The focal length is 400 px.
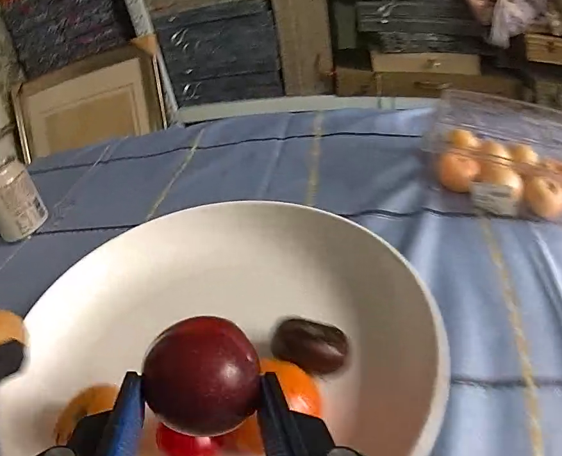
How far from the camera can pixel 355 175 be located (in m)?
0.387

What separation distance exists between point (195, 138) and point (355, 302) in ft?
1.190

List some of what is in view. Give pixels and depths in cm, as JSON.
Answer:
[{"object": "bowl", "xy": [206, 249], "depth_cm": 29.0}, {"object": "dark red plum", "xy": [202, 374], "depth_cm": 10.4}]

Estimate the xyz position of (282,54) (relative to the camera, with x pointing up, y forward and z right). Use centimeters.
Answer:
(56.3, 119.1, 2.6)

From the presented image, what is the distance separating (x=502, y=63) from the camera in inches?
41.22

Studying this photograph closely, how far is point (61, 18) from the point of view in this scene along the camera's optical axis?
118.4 centimetres

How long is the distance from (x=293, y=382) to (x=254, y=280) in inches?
4.60

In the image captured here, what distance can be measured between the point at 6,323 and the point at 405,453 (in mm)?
202

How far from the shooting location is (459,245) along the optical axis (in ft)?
0.941

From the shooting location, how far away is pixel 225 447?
0.170 m

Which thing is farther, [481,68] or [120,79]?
[120,79]

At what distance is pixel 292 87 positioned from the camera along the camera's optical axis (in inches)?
49.35

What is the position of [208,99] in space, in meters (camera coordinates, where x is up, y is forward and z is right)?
(0.448, 1.298, -0.232)

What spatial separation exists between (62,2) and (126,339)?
148.5 cm

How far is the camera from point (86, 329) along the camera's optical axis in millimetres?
240

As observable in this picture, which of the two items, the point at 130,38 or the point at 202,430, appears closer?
the point at 202,430

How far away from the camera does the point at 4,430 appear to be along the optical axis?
0.499 feet

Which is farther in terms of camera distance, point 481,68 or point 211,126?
point 481,68
